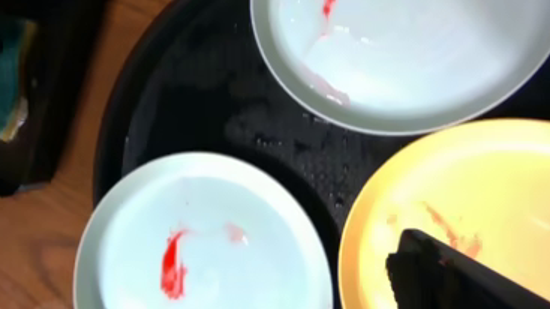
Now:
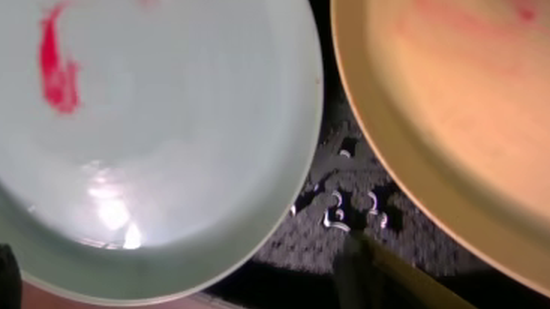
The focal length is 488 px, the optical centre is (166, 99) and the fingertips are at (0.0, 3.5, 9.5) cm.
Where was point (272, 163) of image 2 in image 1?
out of view
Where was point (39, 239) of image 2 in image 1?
out of view
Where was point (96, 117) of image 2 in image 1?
[192, 304]
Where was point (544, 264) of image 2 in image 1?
out of view
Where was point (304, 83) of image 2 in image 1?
[322, 305]
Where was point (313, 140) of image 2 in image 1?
out of view
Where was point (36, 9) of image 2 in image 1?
[167, 231]
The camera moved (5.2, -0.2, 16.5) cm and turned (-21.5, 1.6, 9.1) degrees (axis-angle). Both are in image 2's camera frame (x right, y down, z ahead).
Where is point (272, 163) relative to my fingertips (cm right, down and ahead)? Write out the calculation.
Same point in image 1: out of view, so can't triangulate
Depth ≈ 19.0 cm
Right of the camera = (x − centre x) × depth / focal length = (272 − 166) × 19.0 / 488 = 4.1 cm
Down from the camera = (y − centre y) × depth / focal length = (163 − 99) × 19.0 / 488 = 2.5 cm
From the fingertips = (right, down, depth) − fingertips = (4.1, 2.5, 19.0) − (0.0, 3.5, 9.5) = (4.1, -1.0, 9.5) cm
Between the fingers? no
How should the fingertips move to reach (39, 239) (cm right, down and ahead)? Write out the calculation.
Same point in image 1: out of view, so can't triangulate
Depth ≈ 23.3 cm
Right of the camera = (x − centre x) × depth / focal length = (39 − 166) × 23.3 / 488 = -6.1 cm
Down from the camera = (y − centre y) × depth / focal length = (239 − 99) × 23.3 / 488 = 6.7 cm
From the fingertips = (right, down, depth) − fingertips = (-6.1, 6.7, 23.3) − (0.0, 3.5, 9.5) = (-6.1, 3.2, 13.8) cm
Between the fingers? no
